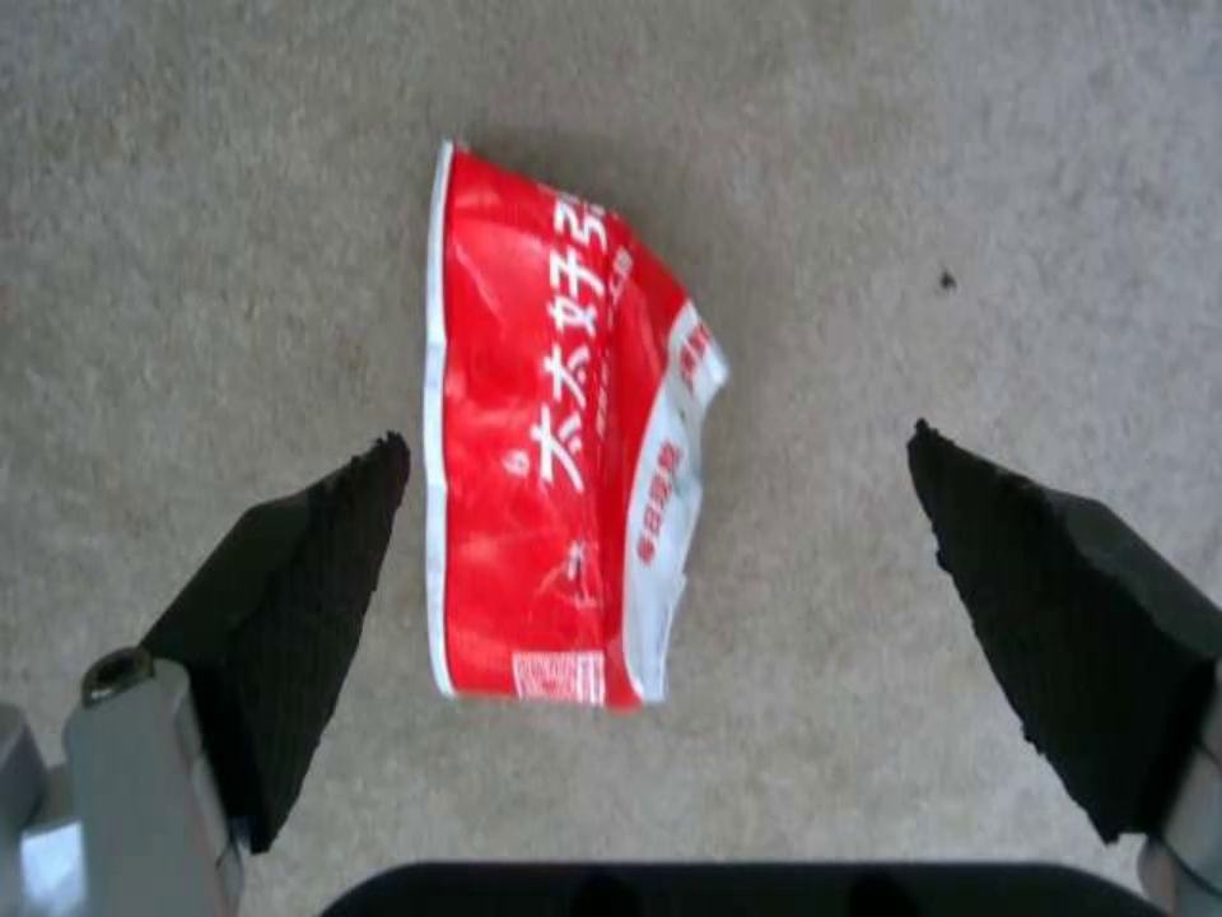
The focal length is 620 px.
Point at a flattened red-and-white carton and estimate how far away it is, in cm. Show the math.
Location: (559, 445)
Opposite edges: (423, 421), (701, 433)
Size in the image = √((701 − 423)² + (433 − 421)²) = 278 px
Real size ≈ 9.7 cm
Distance from the camera = focal length × real size ÷ size in the image = 620 × 9.7 ÷ 278 = 21.6 cm
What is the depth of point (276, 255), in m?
0.21
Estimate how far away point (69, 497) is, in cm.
22.3
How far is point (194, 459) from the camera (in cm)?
22.6
